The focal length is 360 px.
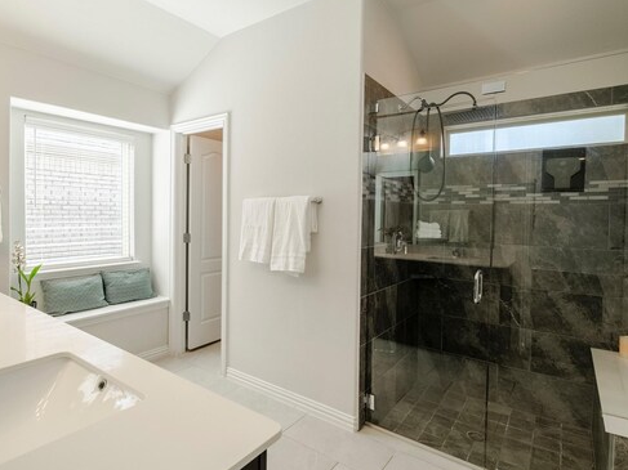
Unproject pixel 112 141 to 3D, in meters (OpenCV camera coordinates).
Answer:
(-1.90, -0.89, 3.22)

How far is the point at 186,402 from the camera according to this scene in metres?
0.89

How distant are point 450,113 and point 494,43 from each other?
59 centimetres

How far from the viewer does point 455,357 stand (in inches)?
120

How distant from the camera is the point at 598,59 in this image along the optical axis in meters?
2.53

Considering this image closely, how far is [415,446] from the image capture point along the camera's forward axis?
2.23 meters

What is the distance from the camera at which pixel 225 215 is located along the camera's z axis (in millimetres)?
2917

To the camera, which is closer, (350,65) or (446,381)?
(350,65)

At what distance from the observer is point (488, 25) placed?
2580mm

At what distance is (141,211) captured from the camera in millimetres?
3466

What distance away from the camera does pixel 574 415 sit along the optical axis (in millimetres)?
2648

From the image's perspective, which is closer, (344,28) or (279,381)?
(344,28)

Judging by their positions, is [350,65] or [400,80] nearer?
[350,65]

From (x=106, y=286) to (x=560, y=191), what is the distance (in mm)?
3766

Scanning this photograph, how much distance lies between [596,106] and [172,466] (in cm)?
321

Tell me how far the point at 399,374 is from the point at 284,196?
1.52 metres

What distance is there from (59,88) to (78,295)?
5.45 ft

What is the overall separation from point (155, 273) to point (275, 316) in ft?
5.26

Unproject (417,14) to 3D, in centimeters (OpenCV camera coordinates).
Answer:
(72, -156, 258)

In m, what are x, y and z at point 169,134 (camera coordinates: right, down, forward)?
(-1.39, -0.96, 3.32)

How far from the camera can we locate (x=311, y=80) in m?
2.40
